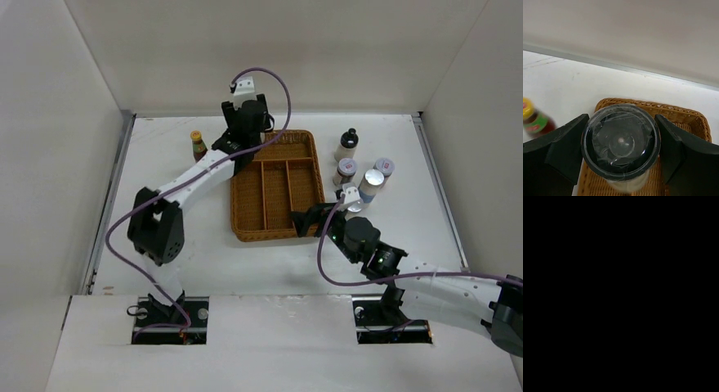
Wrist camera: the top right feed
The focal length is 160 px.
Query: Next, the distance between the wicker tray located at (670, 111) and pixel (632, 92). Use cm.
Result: 13.3
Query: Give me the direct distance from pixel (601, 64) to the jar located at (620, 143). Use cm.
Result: 44.5
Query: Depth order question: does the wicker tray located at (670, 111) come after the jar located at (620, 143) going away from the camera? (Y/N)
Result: Y.
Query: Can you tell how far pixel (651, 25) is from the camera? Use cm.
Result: 39.1
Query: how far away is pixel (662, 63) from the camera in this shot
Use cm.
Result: 50.6
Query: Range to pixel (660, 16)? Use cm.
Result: 36.7
